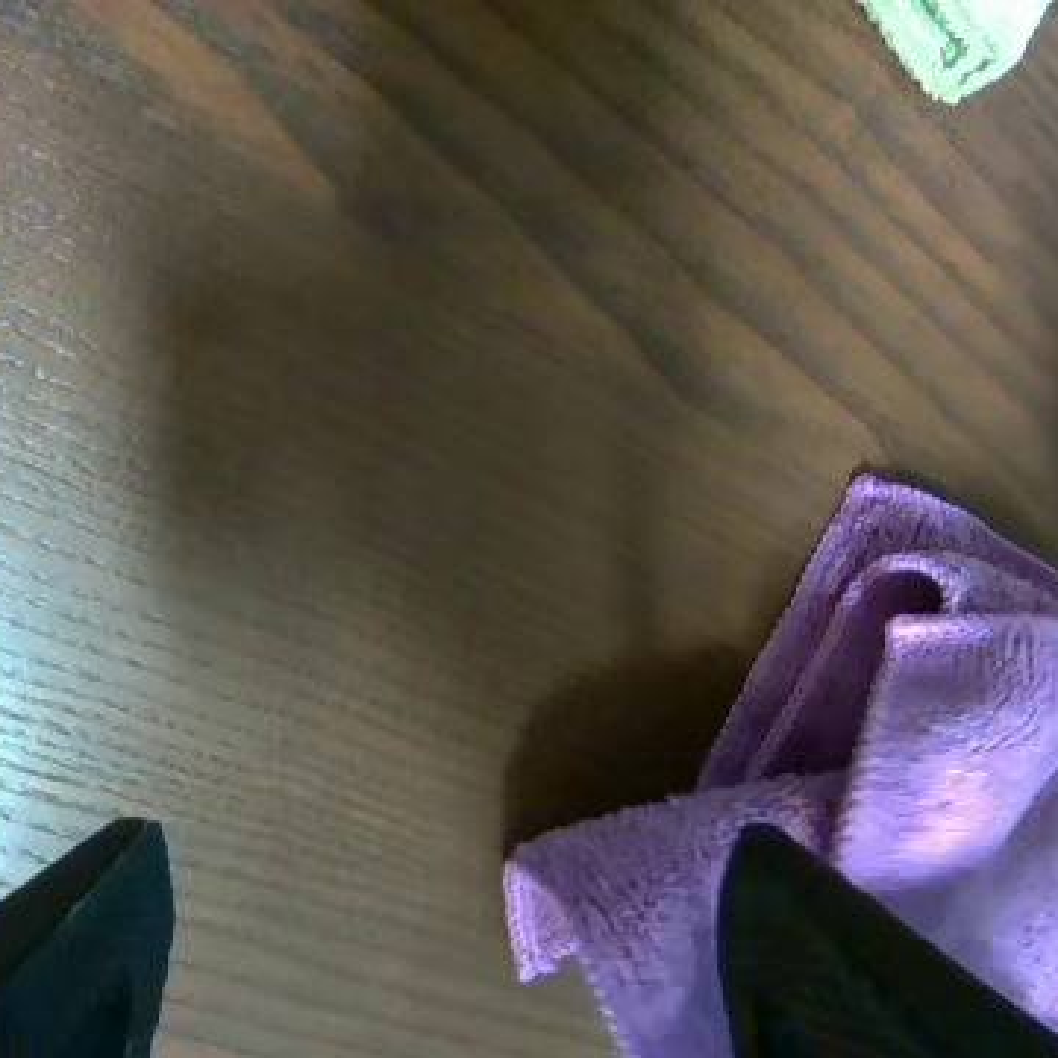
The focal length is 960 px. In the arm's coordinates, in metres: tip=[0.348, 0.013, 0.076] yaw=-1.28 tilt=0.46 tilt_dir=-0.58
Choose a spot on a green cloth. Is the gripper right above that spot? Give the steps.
Green cloth: at (962, 57)
Spot straight below the gripper: (260, 637)
Offset right in the picture ≈ 0.135 m
Offset up in the picture ≈ 0.111 m
Picture right, in the arm's axes = (cos(yaw), sin(yaw)) = (cos(-1.28), sin(-1.28)) = (0.287, -0.958)
Picture up, in the arm's axes = (-sin(yaw), cos(yaw)) = (0.958, 0.287)
Move = offset right × picture right + offset up × picture up = 0.135 × (0.287, -0.958) + 0.111 × (0.958, 0.287) = (0.145, -0.097) m
Target = tip + move = (0.348, 0.013) + (0.145, -0.097) = (0.493, -0.084) m
Length of the move = √(0.145² + (-0.097)²) = 0.174 m
Lined up (within 0.02 m)? 0.174 ≥ 0.02, so no
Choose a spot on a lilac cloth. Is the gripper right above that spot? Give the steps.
Lilac cloth: at (980, 736)
Spot straight below the gripper: (260, 637)
Offset right in the picture ≈ 0.132 m
Offset up in the picture ≈ -0.021 m
Picture right, in the arm's axes = (cos(yaw), sin(yaw)) = (cos(-1.28), sin(-1.28)) = (0.287, -0.958)
Picture up, in the arm's axes = (-sin(yaw), cos(yaw)) = (0.958, 0.287)
Move = offset right × picture right + offset up × picture up = 0.132 × (0.287, -0.958) + (-0.021) × (0.958, 0.287) = (0.018, -0.132) m
Target = tip + move = (0.348, 0.013) + (0.018, -0.132) = (0.366, -0.119) m
Length of the move = √(0.018² + (-0.132)²) = 0.133 m
Lined up (within 0.02 m)? 0.133 ≥ 0.02, so no
